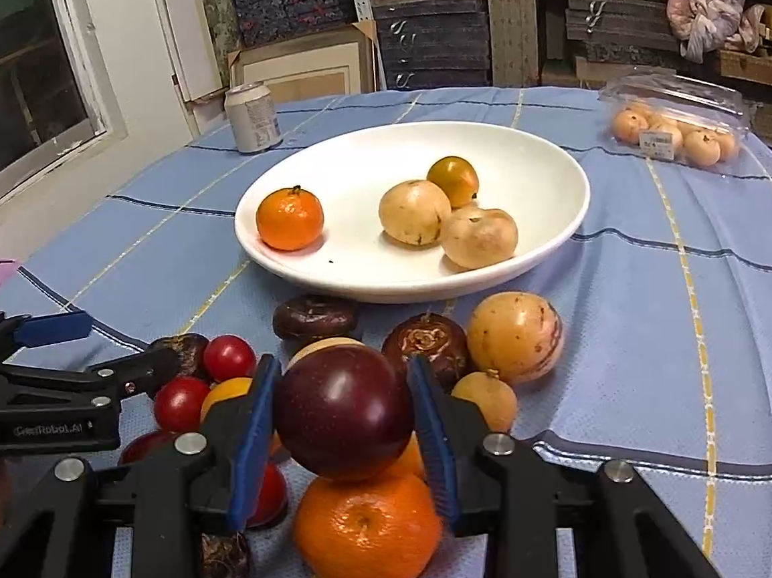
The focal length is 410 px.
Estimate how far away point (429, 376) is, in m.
0.104
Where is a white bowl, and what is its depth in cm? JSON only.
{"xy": [550, 159], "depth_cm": 29.4}
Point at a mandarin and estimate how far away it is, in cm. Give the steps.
Pixel: (291, 218)
Edge pixels: (256, 225), (324, 214)
Span in pixels = √((324 - 256)² + (225 - 214)²) = 69 px
Real span ≈ 4.7 cm
Depth = focal length × real span / span in pixels = 410 × 4.7 / 69 = 27.9 cm
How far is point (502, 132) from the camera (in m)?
0.347
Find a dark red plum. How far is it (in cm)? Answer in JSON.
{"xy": [344, 410], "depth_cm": 9.9}
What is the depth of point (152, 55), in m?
1.308
